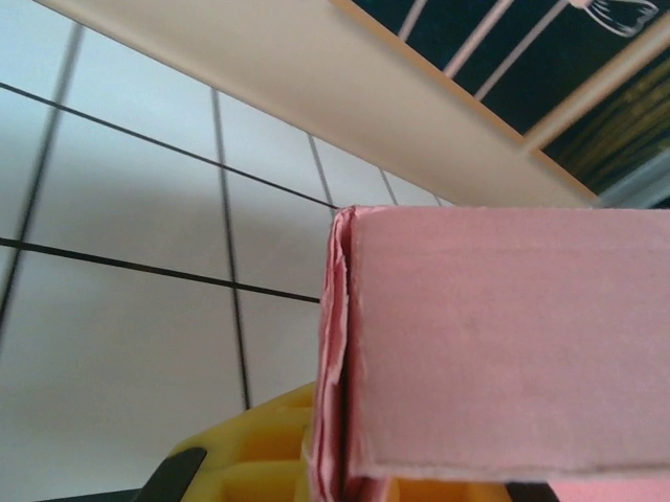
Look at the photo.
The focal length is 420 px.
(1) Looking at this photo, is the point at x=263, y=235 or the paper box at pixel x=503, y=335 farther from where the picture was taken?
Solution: The point at x=263, y=235
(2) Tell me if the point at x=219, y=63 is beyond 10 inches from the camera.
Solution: Yes
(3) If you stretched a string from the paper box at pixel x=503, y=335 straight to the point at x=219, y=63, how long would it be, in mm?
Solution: About 370 millimeters
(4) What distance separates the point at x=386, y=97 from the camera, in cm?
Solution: About 43.1 centimeters
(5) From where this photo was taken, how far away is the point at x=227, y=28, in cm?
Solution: About 34.1 centimeters
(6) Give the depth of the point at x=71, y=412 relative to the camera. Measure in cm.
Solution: About 14.9 centimeters
